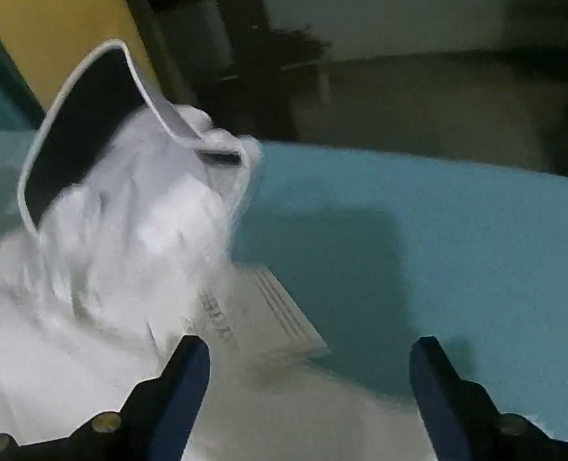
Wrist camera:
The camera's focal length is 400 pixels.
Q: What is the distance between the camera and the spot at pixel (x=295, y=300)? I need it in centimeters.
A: 20.7 centimeters.
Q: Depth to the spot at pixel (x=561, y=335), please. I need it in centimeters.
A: 15.1 centimeters.
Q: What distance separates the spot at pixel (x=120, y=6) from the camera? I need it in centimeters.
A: 35.7 centimeters.
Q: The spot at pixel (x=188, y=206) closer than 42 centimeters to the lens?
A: Yes.
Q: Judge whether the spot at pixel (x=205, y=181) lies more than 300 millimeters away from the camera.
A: No.
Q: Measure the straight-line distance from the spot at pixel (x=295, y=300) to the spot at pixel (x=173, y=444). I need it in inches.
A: 4.9 inches.
